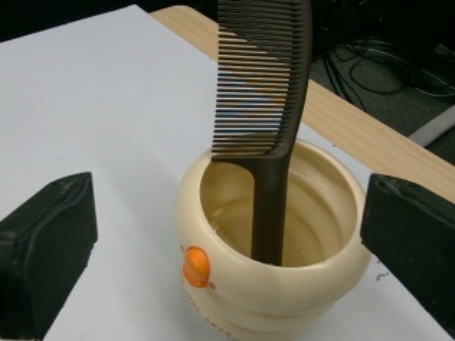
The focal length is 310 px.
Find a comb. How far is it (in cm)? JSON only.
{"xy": [265, 22], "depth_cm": 14.7}
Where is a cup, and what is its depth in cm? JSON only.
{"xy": [261, 301], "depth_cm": 13.7}
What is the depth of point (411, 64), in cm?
145.0
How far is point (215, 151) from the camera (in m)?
0.168
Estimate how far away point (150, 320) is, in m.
0.209
